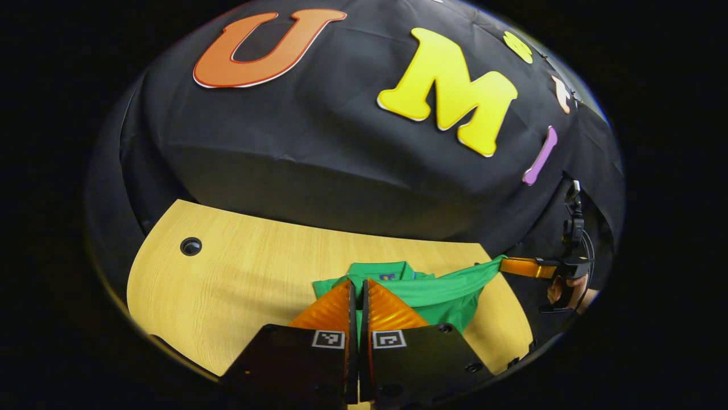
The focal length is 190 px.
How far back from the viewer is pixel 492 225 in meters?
0.618

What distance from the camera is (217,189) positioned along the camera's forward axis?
0.314 metres

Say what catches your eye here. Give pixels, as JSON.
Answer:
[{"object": "green shirt", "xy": [438, 296]}]

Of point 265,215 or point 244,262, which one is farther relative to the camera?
point 265,215

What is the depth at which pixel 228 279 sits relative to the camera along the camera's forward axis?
23.4cm

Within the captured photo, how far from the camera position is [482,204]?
502mm

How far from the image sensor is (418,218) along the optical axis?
0.486 m

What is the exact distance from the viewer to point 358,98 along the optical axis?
262 millimetres

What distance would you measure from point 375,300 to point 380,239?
38.2 centimetres

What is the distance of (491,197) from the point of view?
489 millimetres

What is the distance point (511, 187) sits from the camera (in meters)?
0.475

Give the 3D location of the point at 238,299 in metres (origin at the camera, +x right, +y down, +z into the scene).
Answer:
(-0.207, 0.172, 0.212)

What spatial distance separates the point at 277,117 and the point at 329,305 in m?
0.321

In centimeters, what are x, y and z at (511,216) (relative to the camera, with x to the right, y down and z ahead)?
(66.5, 3.8, 61.5)

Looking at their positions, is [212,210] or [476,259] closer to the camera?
[212,210]

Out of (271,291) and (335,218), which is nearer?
(271,291)

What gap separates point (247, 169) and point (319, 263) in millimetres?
264

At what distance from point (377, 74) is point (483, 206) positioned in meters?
0.532
